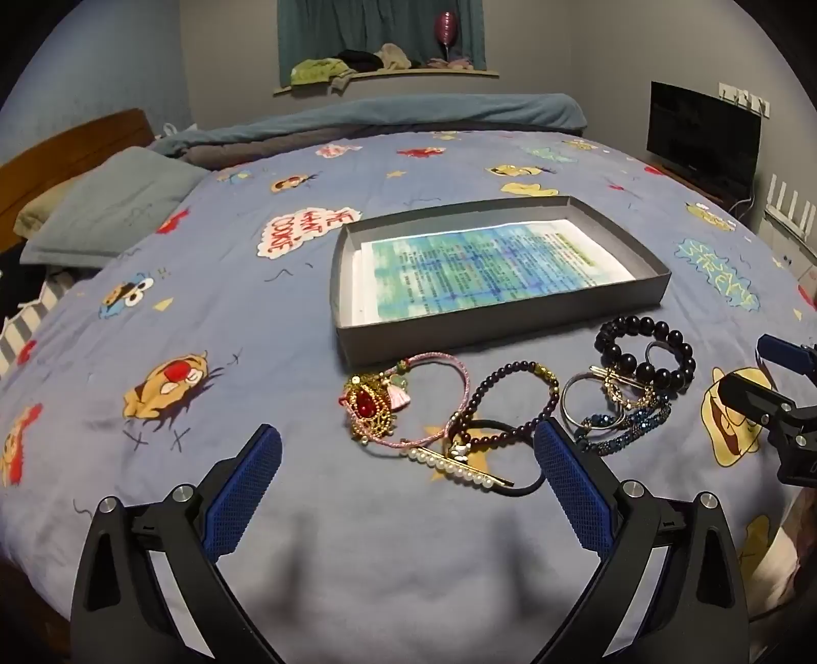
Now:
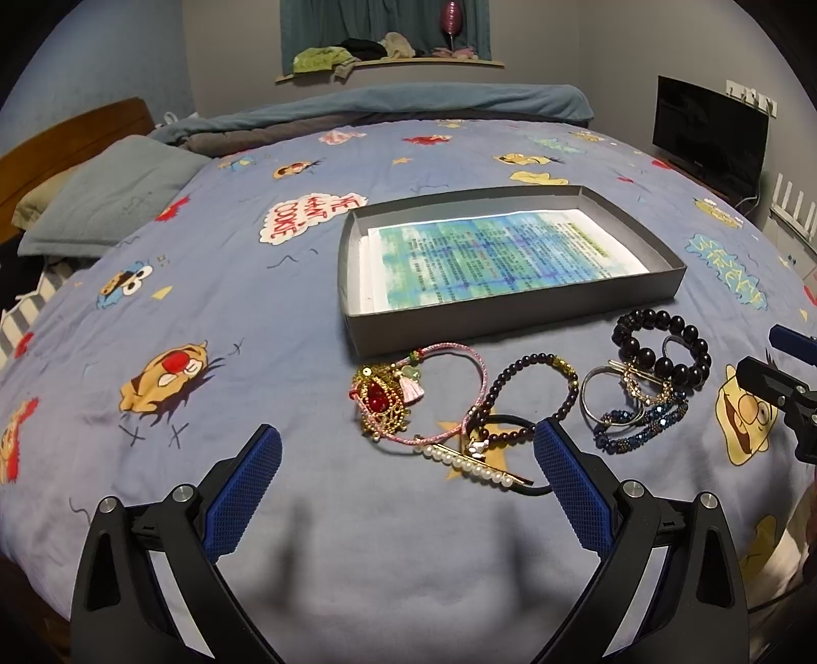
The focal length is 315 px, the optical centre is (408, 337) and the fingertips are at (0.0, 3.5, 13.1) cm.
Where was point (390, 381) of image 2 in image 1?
[378, 388]
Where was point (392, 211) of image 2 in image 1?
[384, 226]
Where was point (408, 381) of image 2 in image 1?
[396, 388]
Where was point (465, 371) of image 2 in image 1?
[449, 379]
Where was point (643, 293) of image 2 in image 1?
[627, 300]
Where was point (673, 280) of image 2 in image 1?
[659, 286]
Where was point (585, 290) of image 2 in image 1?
[569, 299]
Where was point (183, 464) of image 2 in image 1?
[184, 466]
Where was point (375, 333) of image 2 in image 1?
[365, 343]
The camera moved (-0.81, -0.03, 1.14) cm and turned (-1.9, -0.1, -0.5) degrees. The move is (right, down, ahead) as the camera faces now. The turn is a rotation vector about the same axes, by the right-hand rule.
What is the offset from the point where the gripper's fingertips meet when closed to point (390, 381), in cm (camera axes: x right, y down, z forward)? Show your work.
Match in image 1: (378, 388)
Lens distortion: small
With the camera's turn undone = (378, 388) rotated by (1.9, 0.1, 0.5) degrees = (378, 377)
Parallax in x = 378 − 390 = -12 px
Pixels from centre = 378 − 408 = -30 px
Depth = (focal length × move right − pixels from centre × move ahead) ÷ parallax = (315 × (-0.81) − (-30) × 1.14) ÷ (-12) = (-255.15 − (-34.2)) ÷ (-12) = -220.95 ÷ (-12) = 18.4 cm
Right of the camera = (x − centre x) × depth ÷ focal length = (390 − 408) × 18.4 ÷ 315 = -1.1 cm
Down from the camera = (y − centre y) × depth ÷ focal length = (381 − 337) × 18.4 ÷ 315 = 2.6 cm
From the fingertips = (right, down, depth) − fingertips = (-1.1, 2.6, 18.4) − (0.0, 3.5, 13.1) = (-1.1, -0.9, 5.3) cm
Would closing now pinch that exact spot? no
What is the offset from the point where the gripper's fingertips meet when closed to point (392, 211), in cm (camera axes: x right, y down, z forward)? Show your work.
Match in image 1: (384, 226)
Lens distortion: small
With the camera's turn undone = (384, 226) rotated by (1.9, 0.1, 0.5) degrees = (385, 214)
Parallax in x = 385 − 392 = -7 px, too small to triangulate
Estimated depth ≈ 32.9 cm
Right of the camera ≈ -1.8 cm
Down from the camera ≈ -13.9 cm
From the fingertips = (right, down, depth) − fingertips = (-1.8, -13.9, 32.9) − (0.0, 3.5, 13.1) = (-1.8, -17.4, 19.8) cm
Would closing now pinch that exact spot? no
